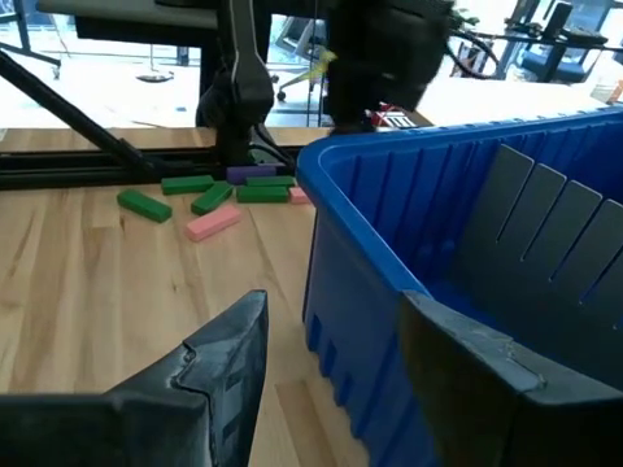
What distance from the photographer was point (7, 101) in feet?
7.453

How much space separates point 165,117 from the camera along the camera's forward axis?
8.001 ft

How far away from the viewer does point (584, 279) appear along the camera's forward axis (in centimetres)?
38.1

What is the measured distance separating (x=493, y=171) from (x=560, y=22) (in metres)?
2.440

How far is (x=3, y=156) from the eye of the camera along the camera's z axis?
56.0cm

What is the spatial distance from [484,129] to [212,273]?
0.326m

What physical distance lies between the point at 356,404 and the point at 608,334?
0.226 m

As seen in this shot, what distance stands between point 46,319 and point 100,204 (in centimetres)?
19.9

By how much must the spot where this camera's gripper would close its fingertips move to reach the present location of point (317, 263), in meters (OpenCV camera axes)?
(-0.002, 0.006, 0.224)

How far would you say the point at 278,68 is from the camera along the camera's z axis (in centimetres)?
324.5

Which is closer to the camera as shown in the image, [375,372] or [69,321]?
[375,372]

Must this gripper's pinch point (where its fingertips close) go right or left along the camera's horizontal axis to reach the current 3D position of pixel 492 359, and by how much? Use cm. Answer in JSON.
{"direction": "right", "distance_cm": 2.2}

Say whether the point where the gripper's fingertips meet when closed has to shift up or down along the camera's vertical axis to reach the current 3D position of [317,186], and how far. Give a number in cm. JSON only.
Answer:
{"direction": "up", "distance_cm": 5.1}

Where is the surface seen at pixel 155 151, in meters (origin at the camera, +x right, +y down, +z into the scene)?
(-0.248, -0.130, 0.654)

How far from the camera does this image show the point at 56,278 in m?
0.442

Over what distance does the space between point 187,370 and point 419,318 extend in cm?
5.0

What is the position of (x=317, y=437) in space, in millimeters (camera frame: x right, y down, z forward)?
(5, 174, 356)

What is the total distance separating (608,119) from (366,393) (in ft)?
1.336

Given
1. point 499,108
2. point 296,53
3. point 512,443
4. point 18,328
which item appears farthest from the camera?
point 296,53

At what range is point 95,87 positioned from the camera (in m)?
2.609

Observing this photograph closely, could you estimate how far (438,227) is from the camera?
0.440 metres

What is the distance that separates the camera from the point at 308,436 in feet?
1.166

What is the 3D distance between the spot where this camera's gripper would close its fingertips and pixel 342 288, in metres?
0.195

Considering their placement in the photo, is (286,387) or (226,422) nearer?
(226,422)

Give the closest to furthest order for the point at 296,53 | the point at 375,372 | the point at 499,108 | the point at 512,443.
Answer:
the point at 512,443
the point at 375,372
the point at 499,108
the point at 296,53

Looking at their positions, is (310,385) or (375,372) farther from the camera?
(310,385)

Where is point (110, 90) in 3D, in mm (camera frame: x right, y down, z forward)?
(-1286, -919, 2628)
